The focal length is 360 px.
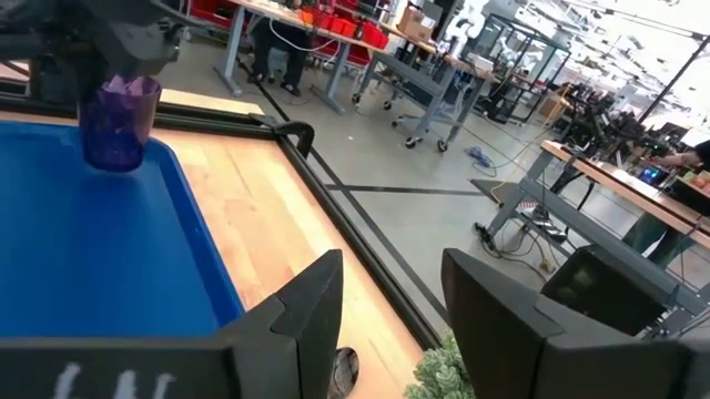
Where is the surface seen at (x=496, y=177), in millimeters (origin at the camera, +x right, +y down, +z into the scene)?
(1581, -272, 4041)

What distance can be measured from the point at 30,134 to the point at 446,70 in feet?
11.73

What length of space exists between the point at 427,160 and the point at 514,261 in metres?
1.41

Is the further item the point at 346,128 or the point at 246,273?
the point at 346,128

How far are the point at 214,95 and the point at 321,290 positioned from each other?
319.0 cm

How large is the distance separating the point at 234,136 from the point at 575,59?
580.7 cm

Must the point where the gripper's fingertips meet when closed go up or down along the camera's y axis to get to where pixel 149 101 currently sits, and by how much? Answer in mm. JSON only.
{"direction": "up", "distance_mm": 138}

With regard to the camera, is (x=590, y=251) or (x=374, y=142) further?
(x=374, y=142)

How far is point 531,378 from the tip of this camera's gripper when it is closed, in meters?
0.05

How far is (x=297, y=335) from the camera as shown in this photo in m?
0.06

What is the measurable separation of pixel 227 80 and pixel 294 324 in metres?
3.50

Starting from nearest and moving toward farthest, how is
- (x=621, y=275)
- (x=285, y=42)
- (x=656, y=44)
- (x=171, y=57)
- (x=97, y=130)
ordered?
(x=171, y=57) < (x=97, y=130) < (x=621, y=275) < (x=285, y=42) < (x=656, y=44)

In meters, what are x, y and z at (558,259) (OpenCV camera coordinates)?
(1.657, 0.475, 2.922)

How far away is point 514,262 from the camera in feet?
8.51

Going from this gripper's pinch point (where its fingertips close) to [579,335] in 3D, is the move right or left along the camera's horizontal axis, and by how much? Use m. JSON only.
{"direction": "right", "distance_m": 0.025}

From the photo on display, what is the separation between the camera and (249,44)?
3652mm

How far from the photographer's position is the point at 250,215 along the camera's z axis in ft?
1.70

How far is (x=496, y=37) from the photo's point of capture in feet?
16.03

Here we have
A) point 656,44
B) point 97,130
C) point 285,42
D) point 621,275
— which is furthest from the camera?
point 656,44

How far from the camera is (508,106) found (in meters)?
5.57

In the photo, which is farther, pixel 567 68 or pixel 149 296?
pixel 567 68

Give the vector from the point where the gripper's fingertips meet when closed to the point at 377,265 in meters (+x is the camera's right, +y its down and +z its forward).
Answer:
(0.021, 0.073, 0.409)

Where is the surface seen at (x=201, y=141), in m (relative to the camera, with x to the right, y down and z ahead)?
(-0.271, -0.106, 0.627)

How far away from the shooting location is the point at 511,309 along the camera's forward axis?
0.221 feet

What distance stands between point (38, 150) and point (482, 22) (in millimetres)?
3566

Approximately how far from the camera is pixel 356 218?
224.2 cm

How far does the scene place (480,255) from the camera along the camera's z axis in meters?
2.49
